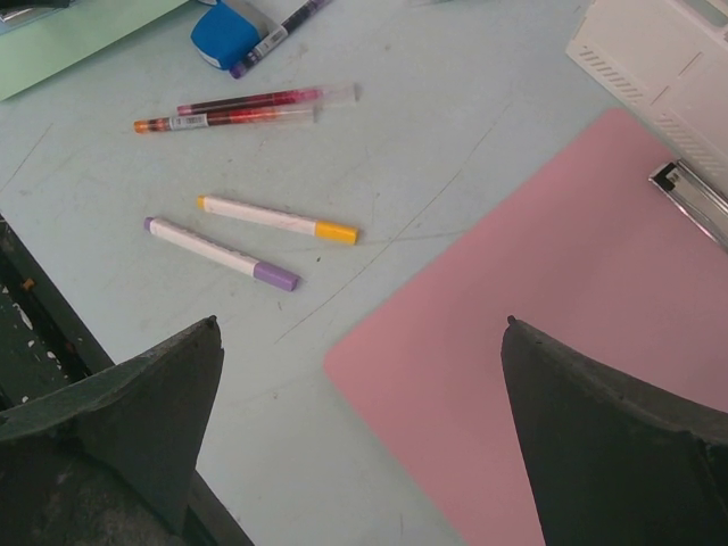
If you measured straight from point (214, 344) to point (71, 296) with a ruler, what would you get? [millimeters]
279 millimeters.
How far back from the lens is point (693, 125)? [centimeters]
35 centimeters.
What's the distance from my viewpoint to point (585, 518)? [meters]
0.09 meters.
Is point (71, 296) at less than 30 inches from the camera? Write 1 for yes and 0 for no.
1
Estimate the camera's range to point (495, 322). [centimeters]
35 centimeters.
